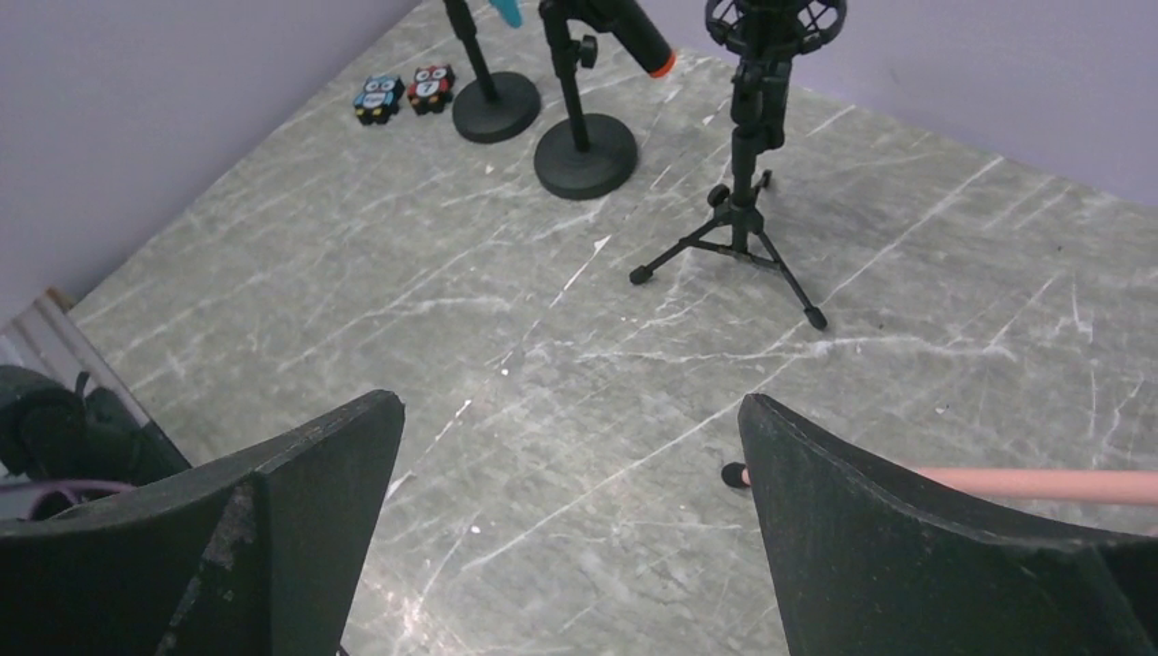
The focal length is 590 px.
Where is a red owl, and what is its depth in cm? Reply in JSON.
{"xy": [432, 85], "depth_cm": 74.9}
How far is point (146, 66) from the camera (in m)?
0.69
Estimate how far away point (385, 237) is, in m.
0.67
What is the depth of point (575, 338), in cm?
56.2
